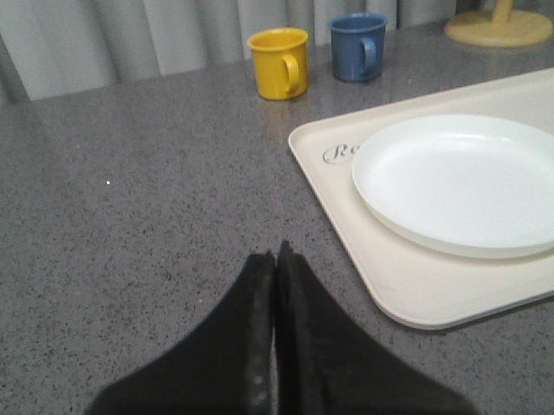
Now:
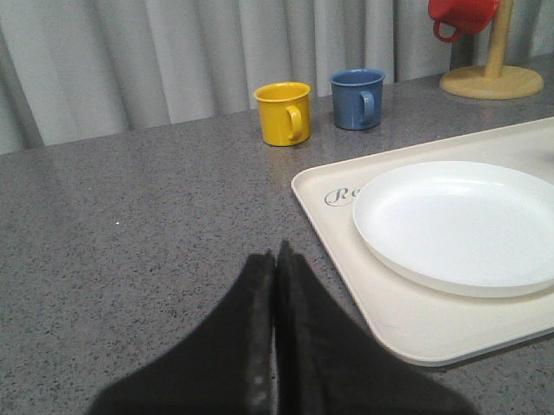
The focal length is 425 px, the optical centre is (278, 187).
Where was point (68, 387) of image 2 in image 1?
[61, 352]
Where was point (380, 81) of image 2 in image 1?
[382, 27]
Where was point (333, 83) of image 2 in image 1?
[332, 30]
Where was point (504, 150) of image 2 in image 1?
[511, 102]
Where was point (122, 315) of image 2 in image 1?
[115, 278]
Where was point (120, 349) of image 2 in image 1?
[114, 313]
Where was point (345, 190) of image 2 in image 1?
[344, 146]
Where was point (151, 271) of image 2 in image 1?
[144, 232]
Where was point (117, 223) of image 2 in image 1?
[108, 182]
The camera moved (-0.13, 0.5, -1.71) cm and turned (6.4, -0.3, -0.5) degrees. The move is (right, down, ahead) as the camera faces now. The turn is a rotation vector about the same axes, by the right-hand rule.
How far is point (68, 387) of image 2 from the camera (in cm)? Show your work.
Same point in image 1: (61, 352)
Lens distortion: small
Corrected for the turn = (61, 352) rotated by (-6.4, 0.3, 0.5) degrees = (51, 407)
Disparity in y = 407 - 387 = 20 px
Pixels from centre = 407 - 187 = 220 px
Depth = (focal length * move down - pixels from centre * move ahead) / disparity = (425 * 0.5 - 220 * (-1.71)) / 20 = (212.5 - (-376.2)) / 20 = 588.7 / 20 = 29.4 cm
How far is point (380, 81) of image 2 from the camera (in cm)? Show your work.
Same point in image 1: (382, 27)
Lens distortion: small
Corrected for the turn = (382, 27) rotated by (-6.4, 0.3, 0.5) degrees = (382, 80)
Disparity in x = 382 - 380 = 2 px, too small to triangulate
Estimated depth ~ 58.5 cm
